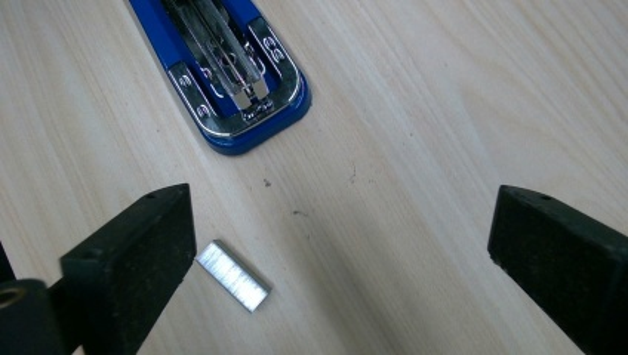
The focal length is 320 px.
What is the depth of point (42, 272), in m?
0.158
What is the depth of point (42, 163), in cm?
16.6
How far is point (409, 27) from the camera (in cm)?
16.7
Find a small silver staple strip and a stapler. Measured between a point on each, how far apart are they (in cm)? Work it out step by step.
Small silver staple strip: at (216, 259), depth ≈ 14.8 cm
Stapler: at (236, 77), depth ≈ 14.3 cm
Gap in the image plane ≈ 8.3 cm
Depth gap = 14.8 - 14.3 = 0.5 cm
Straight-line distance = √(gap in the image plane² + depth gap²) = √(8.3² + 0.5²) = 8.3 cm
